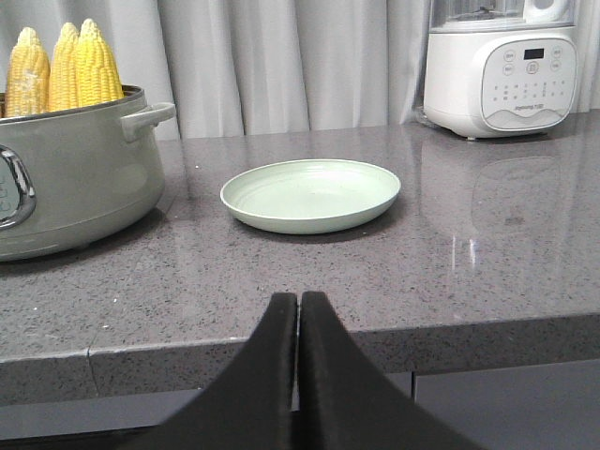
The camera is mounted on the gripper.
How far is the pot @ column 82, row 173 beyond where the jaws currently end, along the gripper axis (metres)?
0.303 m
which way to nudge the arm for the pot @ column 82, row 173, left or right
left
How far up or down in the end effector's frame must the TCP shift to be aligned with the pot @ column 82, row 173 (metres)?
down 0.048 m
